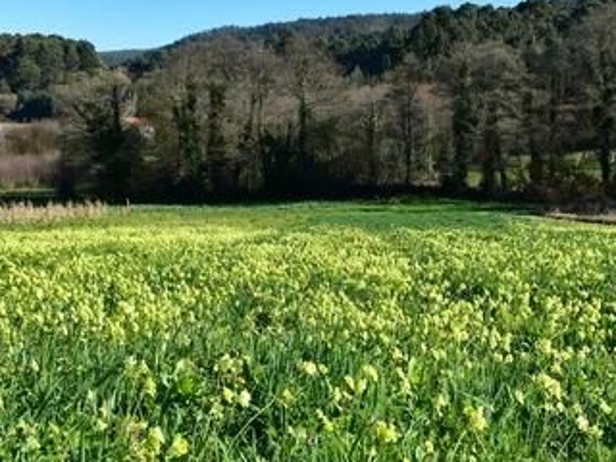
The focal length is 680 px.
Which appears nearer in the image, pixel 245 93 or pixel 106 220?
pixel 106 220

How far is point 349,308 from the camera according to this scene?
6.89 m

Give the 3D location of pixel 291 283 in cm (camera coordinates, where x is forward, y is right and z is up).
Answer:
(908, -21, -68)

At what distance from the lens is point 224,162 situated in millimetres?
68494

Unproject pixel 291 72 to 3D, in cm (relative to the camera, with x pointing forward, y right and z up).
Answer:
(7006, -167, 1653)

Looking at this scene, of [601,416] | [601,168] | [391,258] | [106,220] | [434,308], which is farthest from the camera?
[601,168]

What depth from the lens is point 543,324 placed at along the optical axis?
6413 millimetres

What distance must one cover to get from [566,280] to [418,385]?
212 inches

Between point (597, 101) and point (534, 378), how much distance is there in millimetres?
57893

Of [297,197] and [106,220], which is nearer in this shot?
[106,220]

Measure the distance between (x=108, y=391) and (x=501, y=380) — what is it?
8.09 feet

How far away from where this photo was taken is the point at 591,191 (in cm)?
5225

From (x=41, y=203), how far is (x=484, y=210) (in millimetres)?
41734

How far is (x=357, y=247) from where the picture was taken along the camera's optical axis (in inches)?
588

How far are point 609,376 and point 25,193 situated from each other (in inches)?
3189

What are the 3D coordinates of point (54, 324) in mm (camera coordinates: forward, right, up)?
(6123, -2189, -797)

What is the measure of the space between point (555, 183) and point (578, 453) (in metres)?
57.1

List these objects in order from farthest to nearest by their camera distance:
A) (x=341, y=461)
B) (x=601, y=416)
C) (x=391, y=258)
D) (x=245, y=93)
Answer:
1. (x=245, y=93)
2. (x=391, y=258)
3. (x=601, y=416)
4. (x=341, y=461)

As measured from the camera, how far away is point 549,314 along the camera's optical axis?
686cm

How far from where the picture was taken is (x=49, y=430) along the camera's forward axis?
11.0 ft

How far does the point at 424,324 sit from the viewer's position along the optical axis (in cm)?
606

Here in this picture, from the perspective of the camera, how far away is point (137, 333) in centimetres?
572
